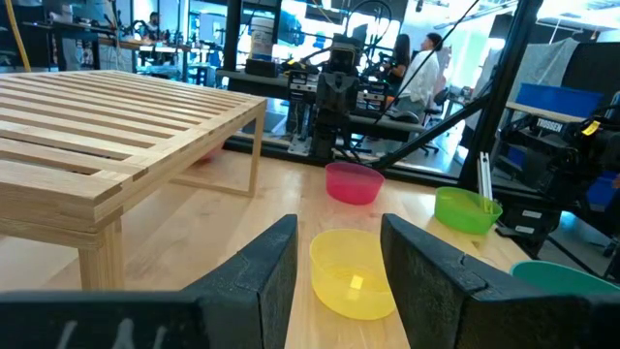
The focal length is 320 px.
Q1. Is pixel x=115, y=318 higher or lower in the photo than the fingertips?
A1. lower

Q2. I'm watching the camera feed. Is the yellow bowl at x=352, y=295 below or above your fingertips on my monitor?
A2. below

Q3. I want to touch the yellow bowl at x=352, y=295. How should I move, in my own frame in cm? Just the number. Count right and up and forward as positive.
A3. (3, -16, 15)

